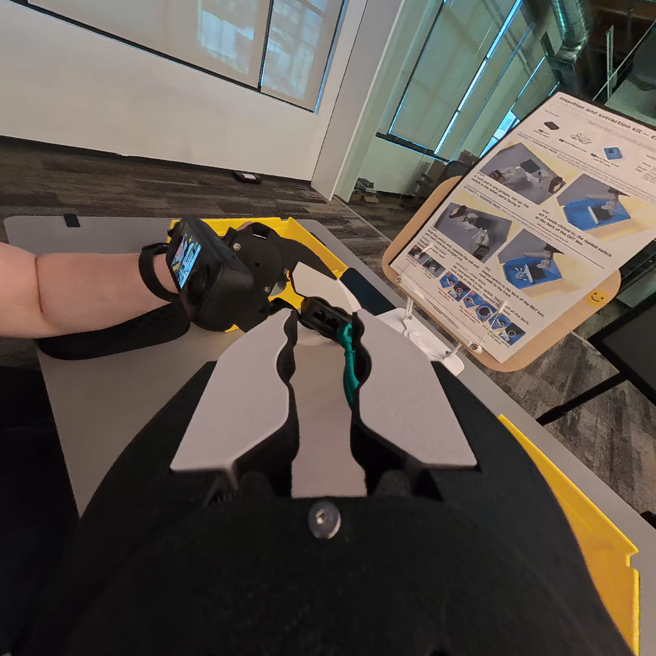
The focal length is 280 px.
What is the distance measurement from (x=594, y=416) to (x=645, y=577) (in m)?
2.304

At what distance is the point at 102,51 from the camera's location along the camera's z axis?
6.010ft

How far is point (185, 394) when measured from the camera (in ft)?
0.268

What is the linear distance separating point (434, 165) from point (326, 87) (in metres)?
2.384

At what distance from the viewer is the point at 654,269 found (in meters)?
4.037

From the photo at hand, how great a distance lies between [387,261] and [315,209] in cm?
281.0

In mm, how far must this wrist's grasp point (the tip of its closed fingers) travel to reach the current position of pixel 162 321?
393

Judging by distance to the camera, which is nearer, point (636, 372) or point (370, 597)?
point (370, 597)

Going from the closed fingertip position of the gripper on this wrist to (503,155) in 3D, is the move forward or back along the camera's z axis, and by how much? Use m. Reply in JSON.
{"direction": "forward", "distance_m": 0.354}

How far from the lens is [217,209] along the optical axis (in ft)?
7.438

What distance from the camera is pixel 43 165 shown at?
1.837 m

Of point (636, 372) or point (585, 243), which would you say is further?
point (636, 372)

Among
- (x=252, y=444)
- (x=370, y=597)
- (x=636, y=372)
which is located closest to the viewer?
(x=370, y=597)

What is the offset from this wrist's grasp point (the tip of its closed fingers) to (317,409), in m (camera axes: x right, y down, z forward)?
(-0.016, 0.140, 0.306)

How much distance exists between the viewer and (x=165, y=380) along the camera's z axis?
392 millimetres

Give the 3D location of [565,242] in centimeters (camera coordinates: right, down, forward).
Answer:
(38.0, -13.6, 44.0)

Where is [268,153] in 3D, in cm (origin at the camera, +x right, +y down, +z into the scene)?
(-65.4, -191.2, 301.7)

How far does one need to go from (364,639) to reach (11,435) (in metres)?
0.528

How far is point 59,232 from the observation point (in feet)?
1.677

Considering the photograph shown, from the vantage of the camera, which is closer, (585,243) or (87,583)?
(87,583)

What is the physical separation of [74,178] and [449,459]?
2.712 m

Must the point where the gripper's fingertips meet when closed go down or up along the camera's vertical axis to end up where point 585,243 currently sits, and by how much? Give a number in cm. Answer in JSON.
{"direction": "up", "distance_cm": 12.5}

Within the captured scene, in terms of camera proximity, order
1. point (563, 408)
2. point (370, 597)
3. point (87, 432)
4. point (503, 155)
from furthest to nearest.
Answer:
1. point (563, 408)
2. point (503, 155)
3. point (87, 432)
4. point (370, 597)

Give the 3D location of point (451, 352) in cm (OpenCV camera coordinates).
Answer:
(28.3, 5.7, 63.1)

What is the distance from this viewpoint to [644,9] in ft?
10.963

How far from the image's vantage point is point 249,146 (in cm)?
283.5

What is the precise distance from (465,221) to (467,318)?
183mm
